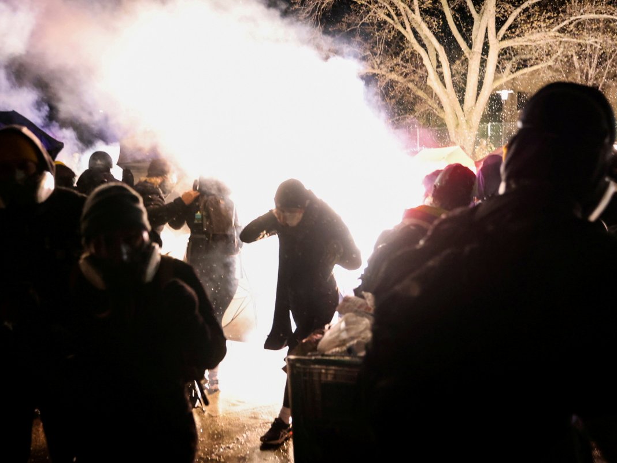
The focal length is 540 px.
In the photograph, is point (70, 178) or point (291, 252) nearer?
point (291, 252)

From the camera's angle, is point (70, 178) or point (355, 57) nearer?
point (70, 178)

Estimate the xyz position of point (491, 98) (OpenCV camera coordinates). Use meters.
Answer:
(13.27, -9.68, 39.01)

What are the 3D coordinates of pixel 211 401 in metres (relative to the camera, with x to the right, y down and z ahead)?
(-0.98, 1.72, 5.44)

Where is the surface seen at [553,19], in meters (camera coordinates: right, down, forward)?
(9.16, -7.91, 20.11)

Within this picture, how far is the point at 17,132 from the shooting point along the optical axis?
2.99 m

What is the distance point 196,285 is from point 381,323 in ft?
3.87

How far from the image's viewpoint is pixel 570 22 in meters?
20.0

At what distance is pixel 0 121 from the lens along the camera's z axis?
9103 millimetres

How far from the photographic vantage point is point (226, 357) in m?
6.72

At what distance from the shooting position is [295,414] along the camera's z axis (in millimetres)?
2930

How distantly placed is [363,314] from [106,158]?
192 inches

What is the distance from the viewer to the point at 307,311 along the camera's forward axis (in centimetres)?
458

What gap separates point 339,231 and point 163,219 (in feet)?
6.97

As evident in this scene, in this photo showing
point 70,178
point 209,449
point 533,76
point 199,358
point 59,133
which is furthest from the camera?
point 533,76

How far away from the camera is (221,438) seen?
458cm

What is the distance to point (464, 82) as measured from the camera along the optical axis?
32.9 meters

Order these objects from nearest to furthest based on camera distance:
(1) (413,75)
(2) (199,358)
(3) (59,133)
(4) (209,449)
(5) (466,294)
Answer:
(5) (466,294) → (2) (199,358) → (4) (209,449) → (3) (59,133) → (1) (413,75)

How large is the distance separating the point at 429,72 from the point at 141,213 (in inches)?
830

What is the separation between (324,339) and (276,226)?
73.7 inches

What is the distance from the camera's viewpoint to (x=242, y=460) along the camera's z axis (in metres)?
4.22

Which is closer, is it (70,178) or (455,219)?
(455,219)

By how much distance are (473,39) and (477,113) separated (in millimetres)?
2828
